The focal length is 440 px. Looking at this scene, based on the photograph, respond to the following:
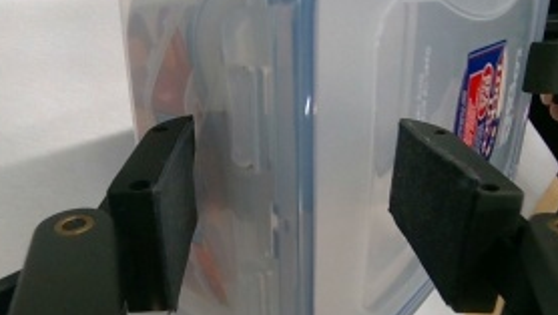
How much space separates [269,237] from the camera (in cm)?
10.1

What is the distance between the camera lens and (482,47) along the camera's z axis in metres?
0.188

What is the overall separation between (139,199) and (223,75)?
37mm

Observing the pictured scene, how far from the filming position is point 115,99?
17.9cm

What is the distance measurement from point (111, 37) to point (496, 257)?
17.6cm

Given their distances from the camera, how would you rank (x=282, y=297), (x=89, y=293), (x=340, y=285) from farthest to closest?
(x=340, y=285)
(x=282, y=297)
(x=89, y=293)

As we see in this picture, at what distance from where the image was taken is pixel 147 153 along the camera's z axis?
9.1 centimetres

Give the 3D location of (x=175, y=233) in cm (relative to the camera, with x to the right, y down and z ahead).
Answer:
(-2.1, 1.6, 8.8)

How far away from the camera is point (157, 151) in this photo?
0.092m

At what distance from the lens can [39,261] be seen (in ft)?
0.211

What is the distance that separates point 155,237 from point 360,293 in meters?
0.092

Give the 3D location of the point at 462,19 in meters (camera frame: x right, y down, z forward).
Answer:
(0.070, -0.053, 0.169)

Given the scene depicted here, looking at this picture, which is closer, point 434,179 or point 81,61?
point 434,179

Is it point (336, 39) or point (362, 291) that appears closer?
point (336, 39)

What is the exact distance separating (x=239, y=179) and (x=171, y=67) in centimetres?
4.2

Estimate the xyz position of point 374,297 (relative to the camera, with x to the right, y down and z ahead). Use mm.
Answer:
(35, 52, 160)

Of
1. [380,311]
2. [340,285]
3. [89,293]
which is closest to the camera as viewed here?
[89,293]

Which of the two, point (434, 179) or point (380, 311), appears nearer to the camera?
point (434, 179)

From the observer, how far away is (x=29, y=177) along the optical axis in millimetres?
144

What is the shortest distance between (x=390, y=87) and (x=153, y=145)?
75 mm

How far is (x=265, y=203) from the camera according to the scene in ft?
0.327

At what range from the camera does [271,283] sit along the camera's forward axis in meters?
0.105
